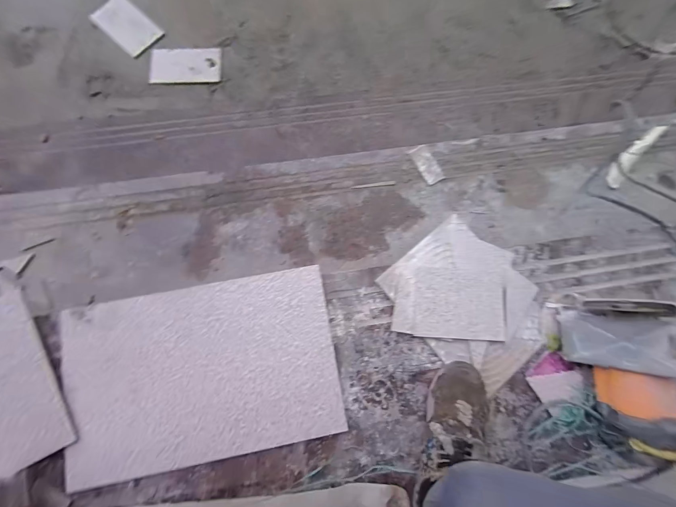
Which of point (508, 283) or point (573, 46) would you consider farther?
point (573, 46)

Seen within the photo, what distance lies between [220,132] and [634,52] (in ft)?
5.959

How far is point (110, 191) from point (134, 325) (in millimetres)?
529

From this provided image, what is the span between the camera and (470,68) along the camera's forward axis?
4.383 ft

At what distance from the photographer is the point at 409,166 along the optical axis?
32.86 inches

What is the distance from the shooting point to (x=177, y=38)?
4.709ft

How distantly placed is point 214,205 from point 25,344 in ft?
1.539

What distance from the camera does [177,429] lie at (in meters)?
0.514

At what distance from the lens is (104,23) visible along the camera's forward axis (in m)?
1.383

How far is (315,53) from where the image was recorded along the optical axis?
138.3 centimetres

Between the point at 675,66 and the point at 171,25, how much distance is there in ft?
7.027

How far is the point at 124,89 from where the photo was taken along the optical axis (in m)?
1.406

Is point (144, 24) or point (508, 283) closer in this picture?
point (508, 283)

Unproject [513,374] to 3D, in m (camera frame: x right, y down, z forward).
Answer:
(0.335, 0.232, 0.557)

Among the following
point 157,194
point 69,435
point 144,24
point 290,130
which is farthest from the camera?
point 144,24

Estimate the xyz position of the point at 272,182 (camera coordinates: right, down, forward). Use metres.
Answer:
(-0.188, -0.201, 0.829)

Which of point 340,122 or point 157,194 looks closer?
point 157,194

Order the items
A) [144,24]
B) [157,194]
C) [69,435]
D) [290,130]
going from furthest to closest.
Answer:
[144,24] → [290,130] → [157,194] → [69,435]

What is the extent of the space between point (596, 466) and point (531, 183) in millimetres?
673

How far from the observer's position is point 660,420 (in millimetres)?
471

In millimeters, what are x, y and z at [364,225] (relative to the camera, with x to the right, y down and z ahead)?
(73, -78, 806)

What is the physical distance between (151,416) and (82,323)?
0.742 feet

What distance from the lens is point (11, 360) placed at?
0.536 m
